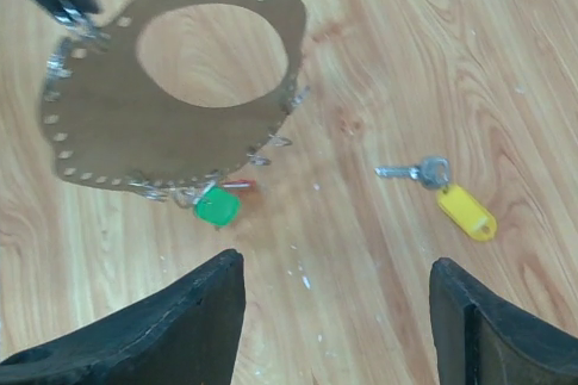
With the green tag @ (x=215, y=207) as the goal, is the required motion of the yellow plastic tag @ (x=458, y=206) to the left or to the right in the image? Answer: left
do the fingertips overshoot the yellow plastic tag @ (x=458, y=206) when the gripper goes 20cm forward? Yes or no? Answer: yes
